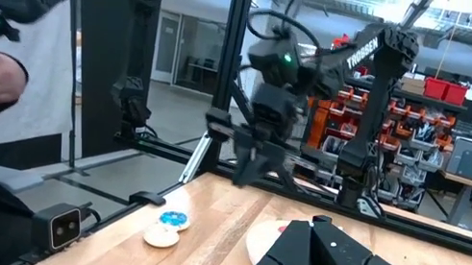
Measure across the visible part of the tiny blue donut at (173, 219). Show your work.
True size ≈ 4.2 cm
Edge pixels: (160, 218), (186, 218)
Apparent size = 186 - 160 = 26 px
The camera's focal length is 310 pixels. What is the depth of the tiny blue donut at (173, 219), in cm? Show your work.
Depth = focal length · true size / apparent size = 310 · 4.2 / 26 = 50.1 cm
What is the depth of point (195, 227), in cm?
51.9
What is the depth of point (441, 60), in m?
4.253
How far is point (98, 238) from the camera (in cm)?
42.6
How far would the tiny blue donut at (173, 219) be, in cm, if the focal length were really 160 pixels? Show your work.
Depth = focal length · true size / apparent size = 160 · 4.2 / 26 = 25.8 cm
